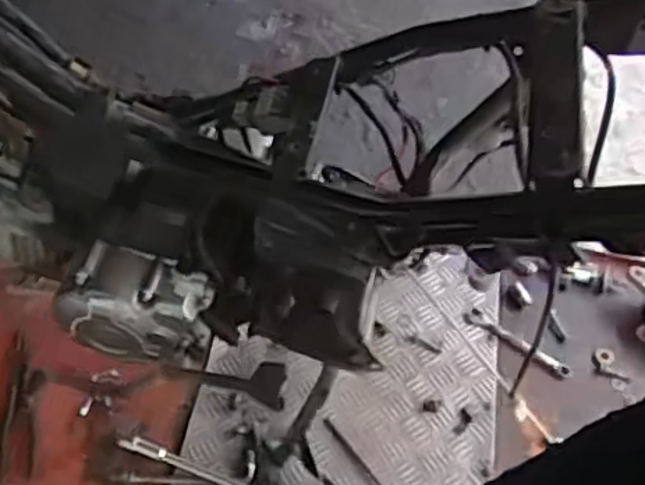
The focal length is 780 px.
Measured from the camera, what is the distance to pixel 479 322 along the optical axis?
1195 mm

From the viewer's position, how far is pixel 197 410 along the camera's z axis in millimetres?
1043

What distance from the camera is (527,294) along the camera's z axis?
121.6 cm

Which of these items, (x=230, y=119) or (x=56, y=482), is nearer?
(x=230, y=119)

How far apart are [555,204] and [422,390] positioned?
616mm

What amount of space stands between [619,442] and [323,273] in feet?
1.218

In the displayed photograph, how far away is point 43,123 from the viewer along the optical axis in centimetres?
71.3

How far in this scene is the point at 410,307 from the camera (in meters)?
1.183

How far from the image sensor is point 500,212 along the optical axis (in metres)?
0.561

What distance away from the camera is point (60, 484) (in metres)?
0.964

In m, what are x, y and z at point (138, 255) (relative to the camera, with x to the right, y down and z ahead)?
(-0.180, 0.013, 0.751)

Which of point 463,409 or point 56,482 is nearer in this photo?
point 56,482

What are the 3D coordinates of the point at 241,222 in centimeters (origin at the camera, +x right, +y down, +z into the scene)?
(-8.3, -2.1, 79.7)

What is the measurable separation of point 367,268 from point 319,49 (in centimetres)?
144.3

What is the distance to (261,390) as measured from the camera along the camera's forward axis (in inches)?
29.41

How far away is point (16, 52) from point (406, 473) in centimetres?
71.4

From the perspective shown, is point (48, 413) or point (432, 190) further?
point (48, 413)

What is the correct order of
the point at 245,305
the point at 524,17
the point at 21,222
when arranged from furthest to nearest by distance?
the point at 245,305
the point at 21,222
the point at 524,17

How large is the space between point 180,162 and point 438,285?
61.7 cm

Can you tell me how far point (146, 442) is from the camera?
3.310 feet

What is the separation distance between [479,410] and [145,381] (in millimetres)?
507

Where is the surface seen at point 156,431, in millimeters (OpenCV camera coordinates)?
(-227, 256, 1069)

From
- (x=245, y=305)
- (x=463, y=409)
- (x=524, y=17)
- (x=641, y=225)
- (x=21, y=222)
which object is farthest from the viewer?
(x=463, y=409)
